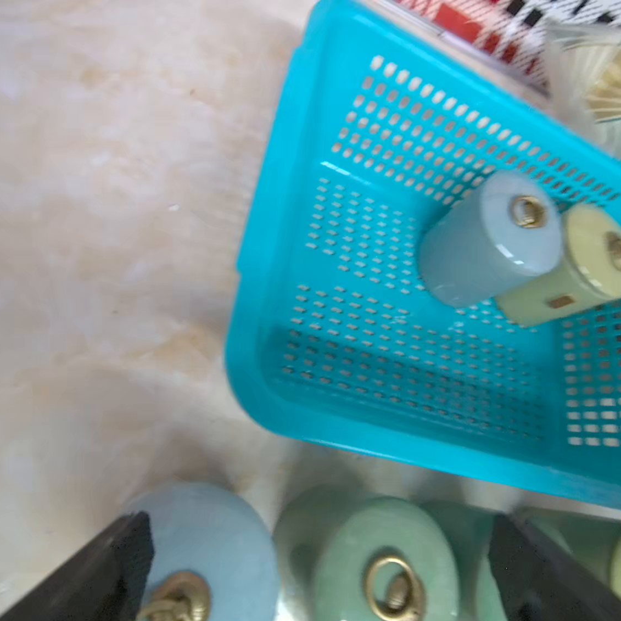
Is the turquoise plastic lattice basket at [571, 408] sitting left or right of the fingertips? Right
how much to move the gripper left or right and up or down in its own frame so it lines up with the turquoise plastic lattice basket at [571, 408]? 0.24 meters right; 0.13 meters down
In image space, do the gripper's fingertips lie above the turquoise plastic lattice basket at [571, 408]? No
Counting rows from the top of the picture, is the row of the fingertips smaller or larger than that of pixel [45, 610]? Smaller
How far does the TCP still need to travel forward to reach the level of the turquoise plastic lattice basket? 0.21 meters
